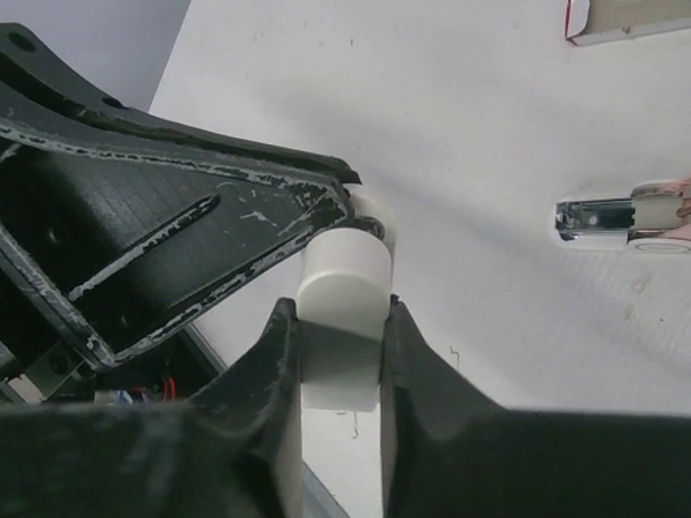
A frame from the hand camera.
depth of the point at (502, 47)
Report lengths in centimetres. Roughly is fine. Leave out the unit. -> 30
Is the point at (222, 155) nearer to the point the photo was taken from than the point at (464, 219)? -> yep
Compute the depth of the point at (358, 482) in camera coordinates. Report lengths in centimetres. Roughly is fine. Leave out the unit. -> 32
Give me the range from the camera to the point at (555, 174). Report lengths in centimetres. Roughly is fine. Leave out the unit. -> 27
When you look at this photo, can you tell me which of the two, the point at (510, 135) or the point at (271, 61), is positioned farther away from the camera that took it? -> point at (271, 61)
